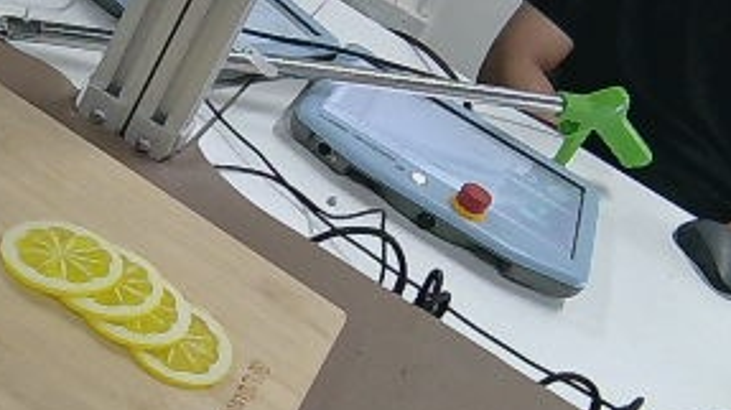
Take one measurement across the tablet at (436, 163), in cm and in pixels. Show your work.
Physical span ≈ 29.7 cm
Edges: (309, 86), (588, 254)
Span in the image = √((588 - 309)² + (254 - 86)²) = 326 px
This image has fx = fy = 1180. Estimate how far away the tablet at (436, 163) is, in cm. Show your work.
Depth = focal length × physical span / span in the image = 1180 × 29.7 / 326 = 107.5 cm
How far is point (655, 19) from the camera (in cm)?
158.4
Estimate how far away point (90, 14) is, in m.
1.049
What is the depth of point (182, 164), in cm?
71.0
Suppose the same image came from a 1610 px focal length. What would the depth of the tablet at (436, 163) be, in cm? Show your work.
Depth = focal length × physical span / span in the image = 1610 × 29.7 / 326 = 146.7 cm
